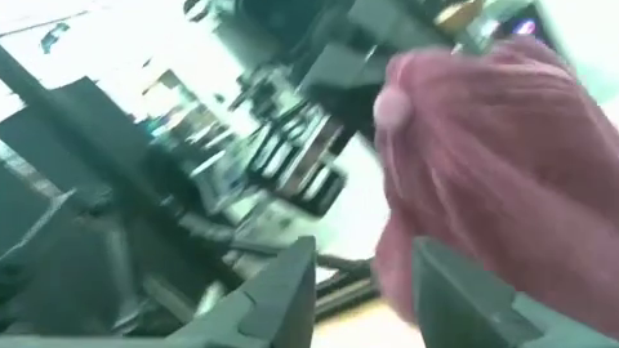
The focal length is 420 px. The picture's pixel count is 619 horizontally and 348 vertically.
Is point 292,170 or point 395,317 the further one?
point 395,317

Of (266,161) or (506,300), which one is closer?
(506,300)

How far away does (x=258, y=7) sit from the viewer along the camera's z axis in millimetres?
235

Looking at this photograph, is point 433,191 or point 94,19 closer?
point 433,191

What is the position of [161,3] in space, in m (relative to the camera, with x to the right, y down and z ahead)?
(-1.323, -1.534, 3.874)

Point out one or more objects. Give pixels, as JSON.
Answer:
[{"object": "maroon hat", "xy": [535, 166]}]

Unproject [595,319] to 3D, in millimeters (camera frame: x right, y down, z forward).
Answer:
(94, 48, 131)

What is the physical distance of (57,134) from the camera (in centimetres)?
53.6

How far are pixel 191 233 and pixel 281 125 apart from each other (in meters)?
0.412

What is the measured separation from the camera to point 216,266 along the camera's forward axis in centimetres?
64.1

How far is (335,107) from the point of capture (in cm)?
22.6

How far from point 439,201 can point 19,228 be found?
2306 millimetres

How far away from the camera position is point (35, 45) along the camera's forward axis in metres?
3.481

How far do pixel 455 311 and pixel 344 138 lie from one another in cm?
18.0

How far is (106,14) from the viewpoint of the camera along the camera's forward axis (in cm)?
371.9

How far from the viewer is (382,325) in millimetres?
566

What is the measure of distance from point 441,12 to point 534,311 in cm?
21.8

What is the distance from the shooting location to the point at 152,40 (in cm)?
391.1
